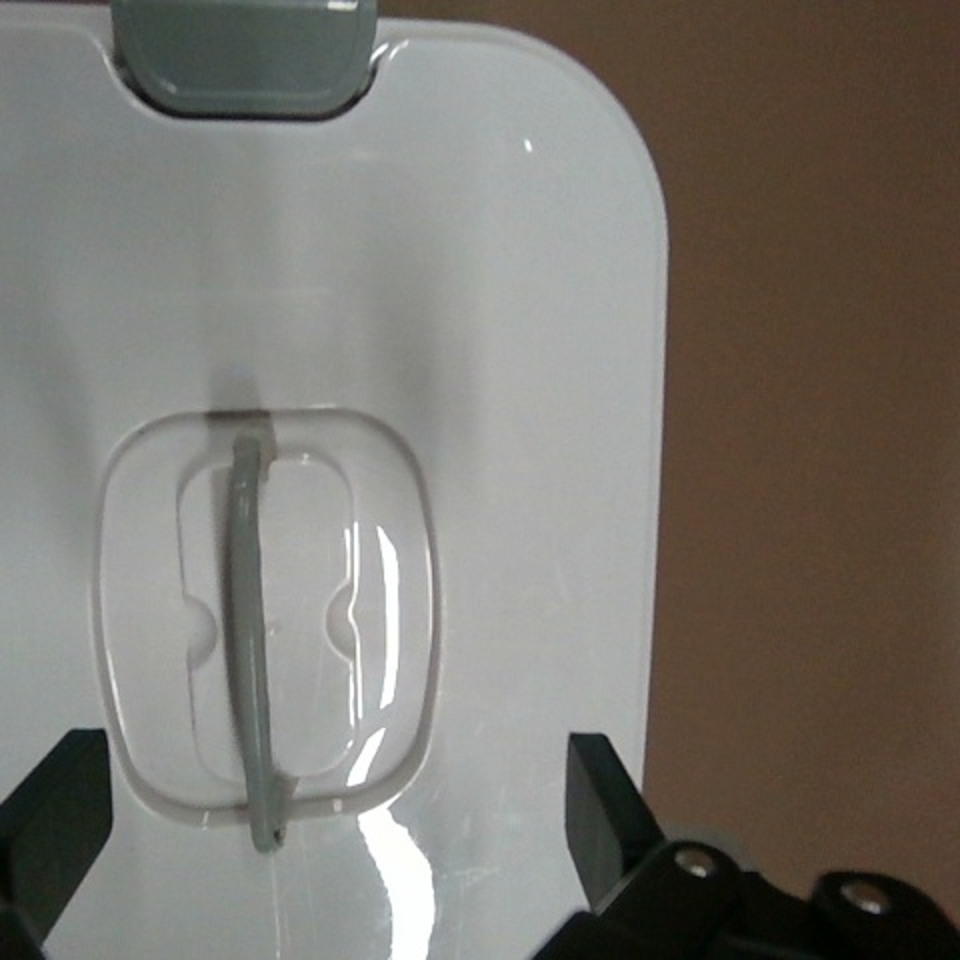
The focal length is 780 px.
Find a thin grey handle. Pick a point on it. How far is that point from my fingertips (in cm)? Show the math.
Where the fingertips would meet: at (341, 781), depth ≈ 16.4 cm
Thin grey handle: at (253, 449), depth ≈ 20.0 cm
Ahead = object depth - fingertip depth = 20.0 - 16.4 = 3.6 cm
Right of the fingertips ≈ -2.5 cm
Down from the fingertips ≈ -7.2 cm
Straight-line distance = √(ahead² + right² + down²) = √(3.6² + (-2.5)² + (-7.2)²) = 8.4 cm
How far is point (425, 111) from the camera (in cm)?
18.4
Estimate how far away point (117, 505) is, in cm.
19.9
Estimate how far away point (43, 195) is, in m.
0.177
